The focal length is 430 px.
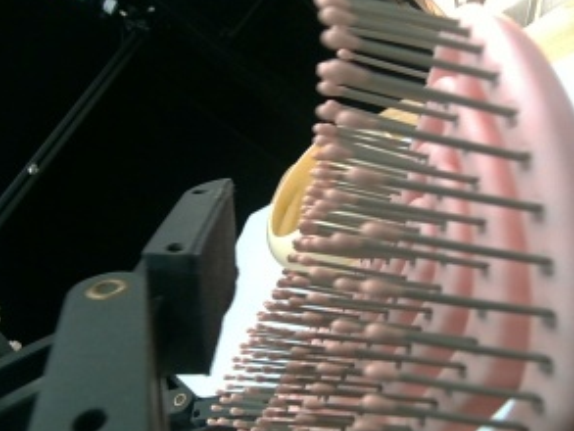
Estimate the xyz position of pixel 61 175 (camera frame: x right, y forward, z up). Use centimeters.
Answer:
(-57.5, 110.6, 10.2)

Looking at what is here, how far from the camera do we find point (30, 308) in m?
1.025

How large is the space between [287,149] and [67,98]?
0.658m

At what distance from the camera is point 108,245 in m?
1.138

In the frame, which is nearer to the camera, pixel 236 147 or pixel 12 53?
pixel 12 53

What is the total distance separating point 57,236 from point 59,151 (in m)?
0.217

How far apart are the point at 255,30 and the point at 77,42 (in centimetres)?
50.5

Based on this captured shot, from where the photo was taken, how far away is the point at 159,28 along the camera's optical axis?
1.275 metres

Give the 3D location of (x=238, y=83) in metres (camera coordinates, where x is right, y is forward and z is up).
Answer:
(-0.151, 1.342, 0.413)

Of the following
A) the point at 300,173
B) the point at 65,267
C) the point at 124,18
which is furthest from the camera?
the point at 124,18

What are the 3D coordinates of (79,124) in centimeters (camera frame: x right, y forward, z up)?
(-54.8, 114.4, 24.1)

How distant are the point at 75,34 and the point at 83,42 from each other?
0.088 feet

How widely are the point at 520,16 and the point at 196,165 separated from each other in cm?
136.2

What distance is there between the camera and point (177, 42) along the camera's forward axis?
129.6 centimetres

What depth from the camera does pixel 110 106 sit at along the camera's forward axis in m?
1.202

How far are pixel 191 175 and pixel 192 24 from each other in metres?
0.441

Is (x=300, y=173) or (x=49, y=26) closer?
(x=300, y=173)

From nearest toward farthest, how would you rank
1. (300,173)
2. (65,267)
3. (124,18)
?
(300,173), (65,267), (124,18)

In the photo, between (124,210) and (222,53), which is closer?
(124,210)

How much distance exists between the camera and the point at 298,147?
1445mm

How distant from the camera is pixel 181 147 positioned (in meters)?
1.288

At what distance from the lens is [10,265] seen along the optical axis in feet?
3.340

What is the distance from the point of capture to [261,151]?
1420 millimetres
